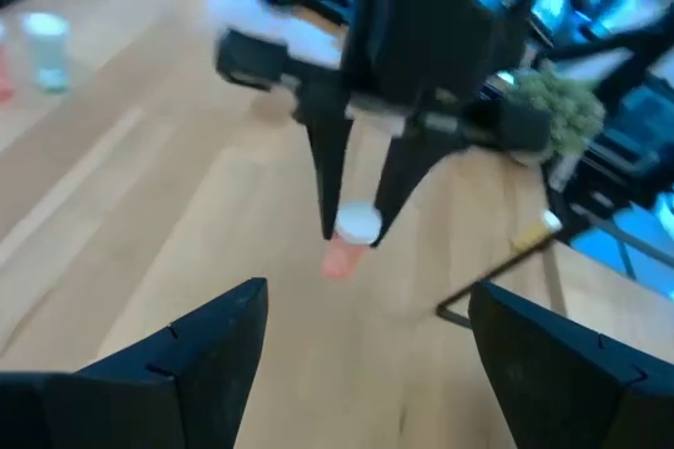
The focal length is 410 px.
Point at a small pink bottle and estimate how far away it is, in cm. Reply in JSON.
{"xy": [360, 223], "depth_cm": 24.9}
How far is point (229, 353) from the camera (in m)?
0.078
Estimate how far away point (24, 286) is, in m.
0.276
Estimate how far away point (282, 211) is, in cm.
40.9
